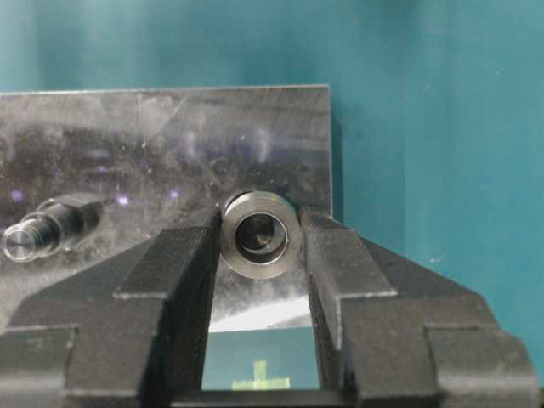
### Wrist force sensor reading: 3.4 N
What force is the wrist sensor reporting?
The wrist sensor is reporting a force of 3.4 N.

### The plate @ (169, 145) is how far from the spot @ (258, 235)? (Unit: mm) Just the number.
69

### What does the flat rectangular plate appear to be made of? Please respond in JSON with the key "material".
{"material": "metal"}

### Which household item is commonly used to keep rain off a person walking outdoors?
An umbrella.

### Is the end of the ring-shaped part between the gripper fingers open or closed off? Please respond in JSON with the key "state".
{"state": "open"}

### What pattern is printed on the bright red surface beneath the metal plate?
The surface is teal, not red.

